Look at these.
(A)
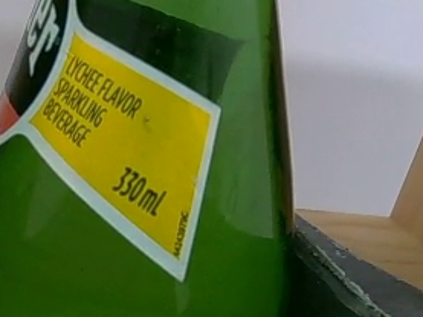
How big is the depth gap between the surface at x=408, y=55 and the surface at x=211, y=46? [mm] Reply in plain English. 418 mm farther.
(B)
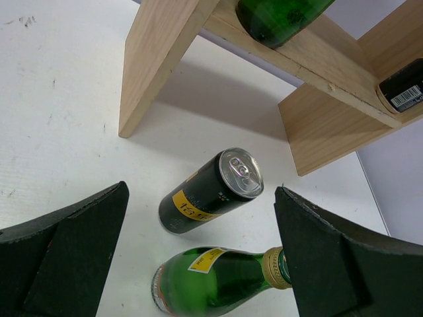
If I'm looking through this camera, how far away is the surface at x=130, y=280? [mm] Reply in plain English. About 290 mm from the camera.
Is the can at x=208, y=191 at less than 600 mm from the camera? Yes
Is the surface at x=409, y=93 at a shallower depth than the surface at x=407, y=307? No
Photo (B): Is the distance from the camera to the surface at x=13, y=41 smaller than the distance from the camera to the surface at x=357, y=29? Yes
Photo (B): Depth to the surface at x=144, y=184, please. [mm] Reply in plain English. Somewhere near 351 mm.
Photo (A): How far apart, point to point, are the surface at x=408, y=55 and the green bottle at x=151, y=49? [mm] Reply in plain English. approx 457 mm
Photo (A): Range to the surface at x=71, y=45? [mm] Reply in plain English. Close to 89 mm.
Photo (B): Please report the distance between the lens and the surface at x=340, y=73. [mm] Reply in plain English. Estimated at 343 mm.
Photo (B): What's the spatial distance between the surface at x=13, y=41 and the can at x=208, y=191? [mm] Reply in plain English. Best guess: 327 mm.
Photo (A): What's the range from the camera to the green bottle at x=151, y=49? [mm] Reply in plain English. Looks like 88 mm.
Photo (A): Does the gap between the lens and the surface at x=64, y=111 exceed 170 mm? No
